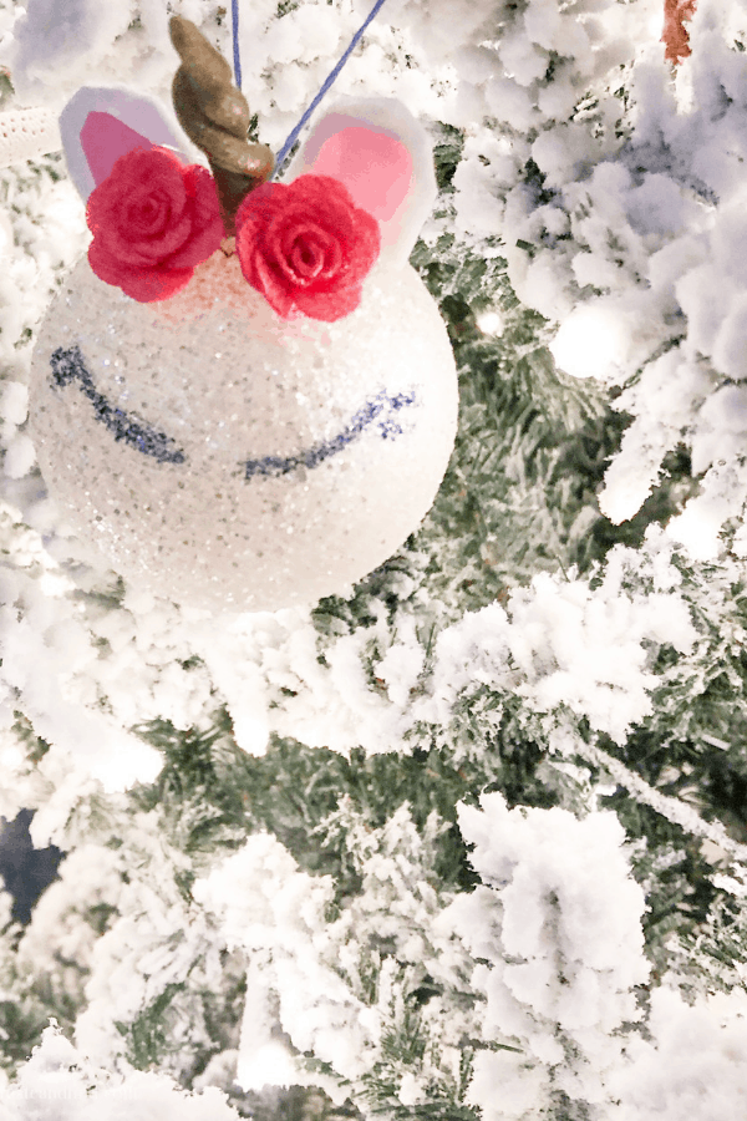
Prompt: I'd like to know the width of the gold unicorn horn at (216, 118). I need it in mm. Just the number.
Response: 12

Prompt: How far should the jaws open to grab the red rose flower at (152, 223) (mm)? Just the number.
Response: 27

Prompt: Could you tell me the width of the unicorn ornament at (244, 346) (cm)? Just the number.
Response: 8.1

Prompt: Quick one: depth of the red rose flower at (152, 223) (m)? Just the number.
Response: 0.176

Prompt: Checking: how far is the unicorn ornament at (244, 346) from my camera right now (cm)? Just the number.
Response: 18.6

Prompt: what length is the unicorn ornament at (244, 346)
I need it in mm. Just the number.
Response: 115

